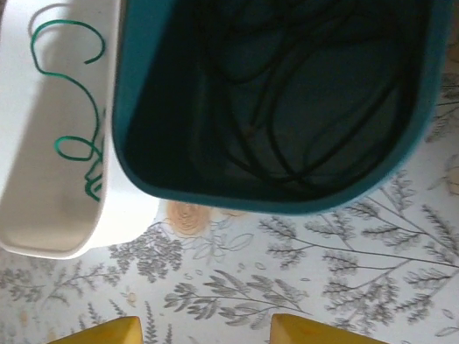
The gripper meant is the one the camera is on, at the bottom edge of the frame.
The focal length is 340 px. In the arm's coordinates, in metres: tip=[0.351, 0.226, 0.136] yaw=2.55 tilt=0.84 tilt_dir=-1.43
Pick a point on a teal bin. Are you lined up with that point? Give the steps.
Teal bin: pixel (175, 147)
Spot straight below the gripper: (334, 291)
Gap right in the image: about -0.091 m
Gap up in the image: about 0.094 m
Image right, in the arm's axes = (cos(yaw), sin(yaw)) = (cos(2.55), sin(2.55)) = (-0.830, 0.558)
Image up, in the arm's axes = (-sin(yaw), cos(yaw)) = (-0.558, -0.830)
Move = gap right * image right + gap up * image up = -0.091 * (-0.830, 0.558) + 0.094 * (-0.558, -0.830) = (0.023, -0.129) m
Target = tip + move = (0.351, 0.226) + (0.023, -0.129) = (0.374, 0.097) m
Length of the move = sqrt(0.023^2 + (-0.129)^2) = 0.131 m
Lined up (within 0.02 m)? 0.131 >= 0.02, so no
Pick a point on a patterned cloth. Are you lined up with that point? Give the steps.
Patterned cloth: pixel (384, 267)
Spot straight below the gripper: (334, 291)
Gap right in the image: about 0.026 m
Gap up in the image: about 0.014 m
Image right, in the arm's axes = (cos(yaw), sin(yaw)) = (cos(2.55), sin(2.55)) = (-0.830, 0.558)
Image up, in the arm's axes = (-sin(yaw), cos(yaw)) = (-0.558, -0.830)
Move = gap right * image right + gap up * image up = 0.026 * (-0.830, 0.558) + 0.014 * (-0.558, -0.830) = (-0.029, 0.003) m
Target = tip + move = (0.351, 0.226) + (-0.029, 0.003) = (0.322, 0.229) m
Length of the move = sqrt((-0.029)^2 + 0.003^2) = 0.029 m
Lined up (within 0.02 m)? 0.029 >= 0.02, so no
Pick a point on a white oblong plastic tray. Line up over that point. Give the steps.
White oblong plastic tray: pixel (43, 213)
Spot straight below the gripper: (334, 291)
Gap right in the image: about -0.256 m
Gap up in the image: about 0.064 m
Image right, in the arm's axes = (cos(yaw), sin(yaw)) = (cos(2.55), sin(2.55)) = (-0.830, 0.558)
Image up, in the arm's axes = (-sin(yaw), cos(yaw)) = (-0.558, -0.830)
Move = gap right * image right + gap up * image up = -0.256 * (-0.830, 0.558) + 0.064 * (-0.558, -0.830) = (0.177, -0.196) m
Target = tip + move = (0.351, 0.226) + (0.177, -0.196) = (0.528, 0.030) m
Length of the move = sqrt(0.177^2 + (-0.196)^2) = 0.264 m
Lined up before the move (within 0.02 m)? 0.264 >= 0.02, so no
